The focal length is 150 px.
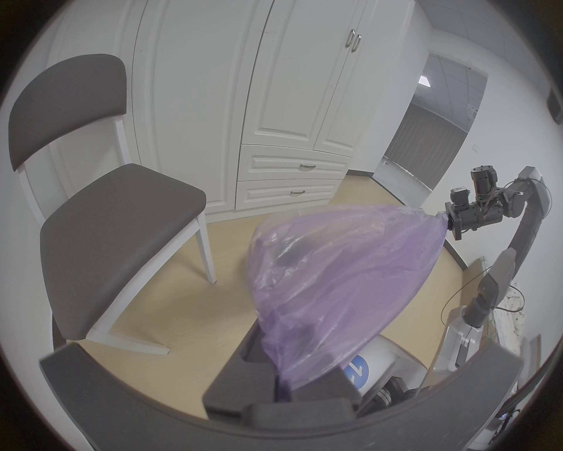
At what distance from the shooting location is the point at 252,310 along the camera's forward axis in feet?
1.851

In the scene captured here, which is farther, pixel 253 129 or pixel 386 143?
pixel 386 143

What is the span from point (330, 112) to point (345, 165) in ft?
1.410

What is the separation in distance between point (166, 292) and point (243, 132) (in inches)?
28.50

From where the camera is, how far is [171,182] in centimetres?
31.4

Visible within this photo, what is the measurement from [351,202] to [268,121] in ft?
3.844

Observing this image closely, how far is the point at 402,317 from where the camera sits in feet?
2.204

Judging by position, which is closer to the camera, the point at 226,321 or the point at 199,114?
the point at 199,114

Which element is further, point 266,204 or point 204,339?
point 266,204

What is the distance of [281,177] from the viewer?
31.82 inches

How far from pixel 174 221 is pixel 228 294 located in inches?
17.62

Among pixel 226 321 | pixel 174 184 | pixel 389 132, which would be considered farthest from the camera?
pixel 389 132

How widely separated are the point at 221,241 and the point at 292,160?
1.835ft

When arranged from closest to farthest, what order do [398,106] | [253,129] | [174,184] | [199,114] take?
[174,184] < [199,114] < [253,129] < [398,106]

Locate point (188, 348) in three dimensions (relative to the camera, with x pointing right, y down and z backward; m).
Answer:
(-0.328, 0.432, -0.390)

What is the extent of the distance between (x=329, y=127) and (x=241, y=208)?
0.655 metres

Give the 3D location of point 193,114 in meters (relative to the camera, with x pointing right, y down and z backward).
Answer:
(-0.303, -0.383, -0.402)

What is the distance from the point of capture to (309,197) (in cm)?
106.4

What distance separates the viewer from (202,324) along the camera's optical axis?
469 millimetres

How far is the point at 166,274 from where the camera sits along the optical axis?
1.820 feet

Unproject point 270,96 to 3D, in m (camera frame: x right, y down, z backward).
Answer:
(-0.042, -0.499, -0.475)

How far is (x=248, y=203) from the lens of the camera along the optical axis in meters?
0.835

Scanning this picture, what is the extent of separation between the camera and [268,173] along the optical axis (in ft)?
2.453
